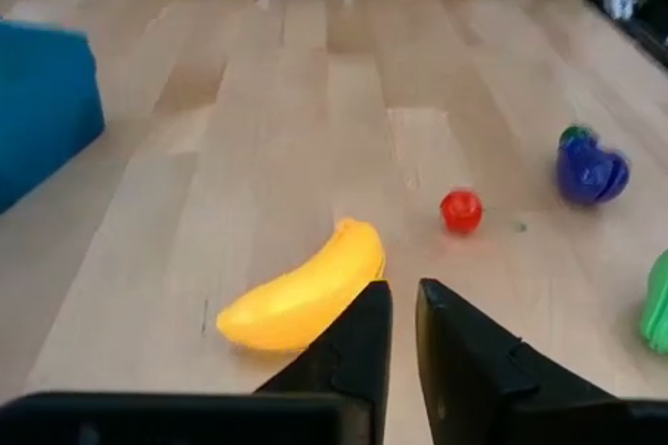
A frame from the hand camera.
Question: Moving rightward in the image from the curved yellow plastic banana, is the gripper heading away from or toward the red cherry located at [462, 208]?
[a] away from [b] toward
Answer: b

Question: Moving from the red cherry located at [462, 208] to the curved yellow plastic banana, does the horizontal pixel coordinate increase?
[a] no [b] yes
Answer: a

